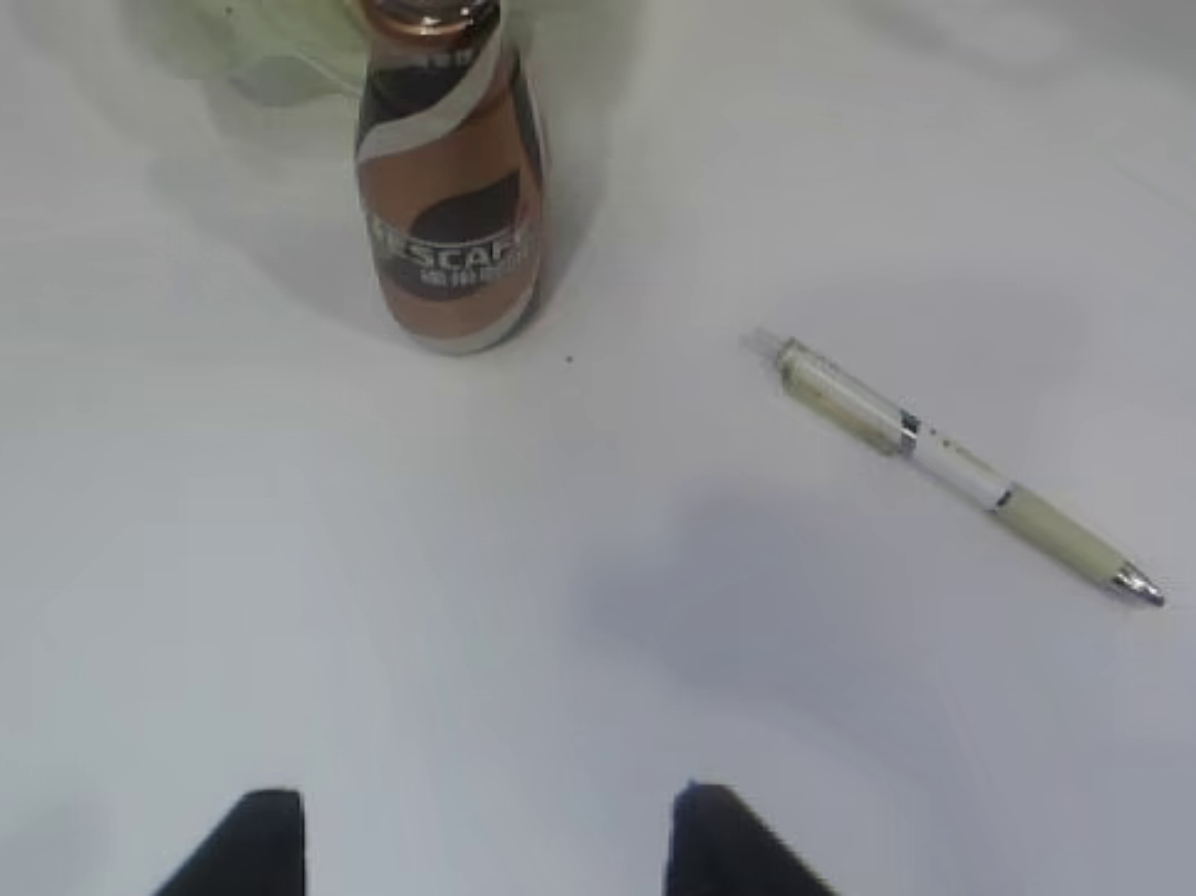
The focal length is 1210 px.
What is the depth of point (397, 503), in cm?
39.6
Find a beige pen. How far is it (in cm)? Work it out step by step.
Location: (810, 377)
Endpoints: (749, 340), (1164, 599)
Span in the image = √((1164 − 749)² + (599 − 340)²) = 489 px
Actual span ≈ 14.7 cm
Depth = focal length × actual span / span in the image = 1210 × 14.7 / 489 = 36.4 cm
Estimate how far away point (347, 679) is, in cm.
37.6
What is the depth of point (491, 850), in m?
0.356
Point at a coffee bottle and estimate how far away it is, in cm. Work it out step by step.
Location: (446, 134)
Endpoints: (357, 176), (543, 176)
Span in the image = 543 − 357 = 186 px
Actual span ≈ 5.3 cm
Depth = focal length × actual span / span in the image = 1210 × 5.3 / 186 = 34.5 cm
